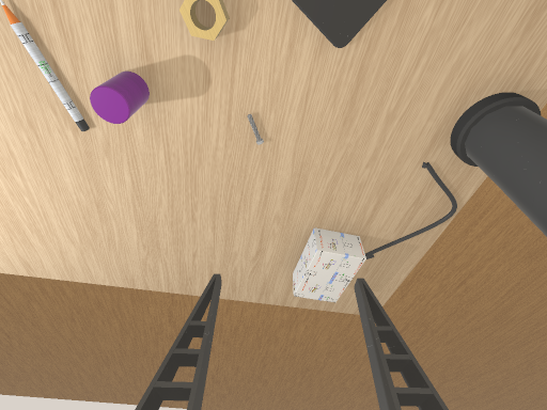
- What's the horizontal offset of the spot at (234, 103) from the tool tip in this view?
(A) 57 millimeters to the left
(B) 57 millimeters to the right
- (A) 57 millimeters to the left
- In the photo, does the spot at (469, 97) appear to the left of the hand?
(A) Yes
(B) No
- (B) No
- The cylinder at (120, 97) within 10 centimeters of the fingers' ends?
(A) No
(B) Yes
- (A) No
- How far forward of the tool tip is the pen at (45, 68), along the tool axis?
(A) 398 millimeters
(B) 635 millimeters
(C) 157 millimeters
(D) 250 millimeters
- (D) 250 millimeters
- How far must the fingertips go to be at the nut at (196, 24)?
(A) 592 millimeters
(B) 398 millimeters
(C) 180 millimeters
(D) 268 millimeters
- (D) 268 millimeters
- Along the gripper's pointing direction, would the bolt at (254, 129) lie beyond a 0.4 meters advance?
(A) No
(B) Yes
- (A) No
